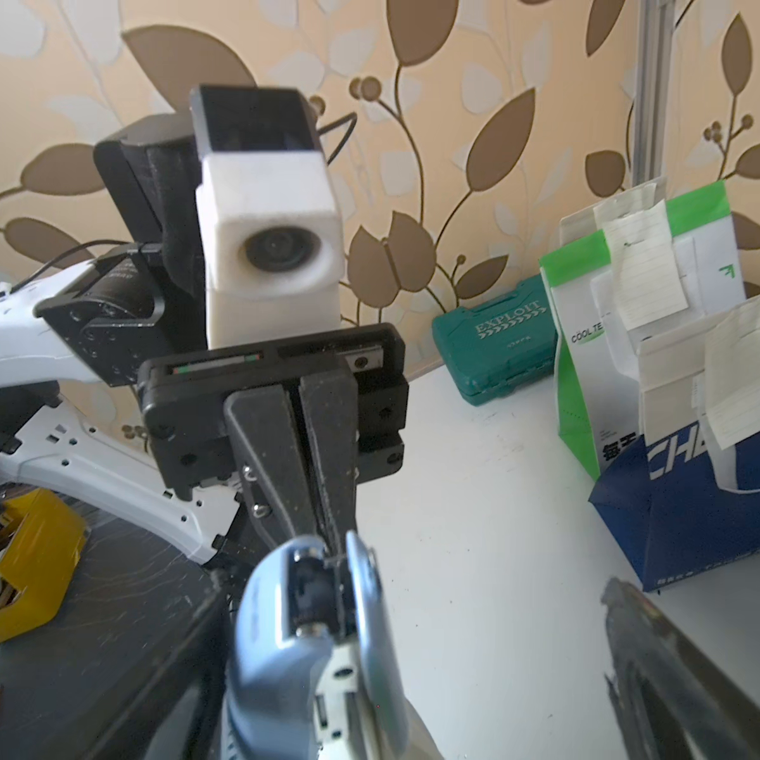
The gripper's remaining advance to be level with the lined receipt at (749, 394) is 9 in.
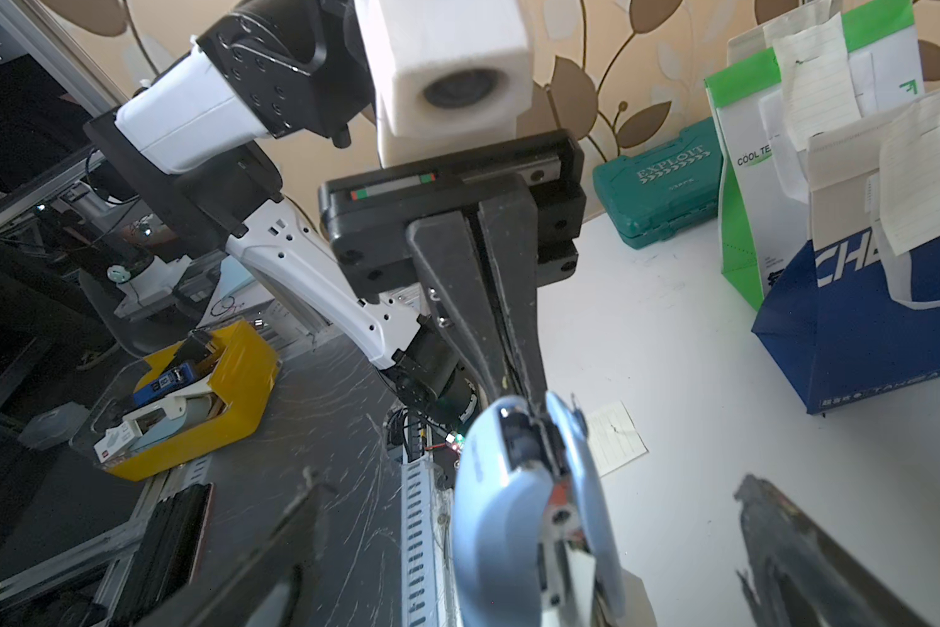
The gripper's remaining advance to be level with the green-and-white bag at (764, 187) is 14 in.
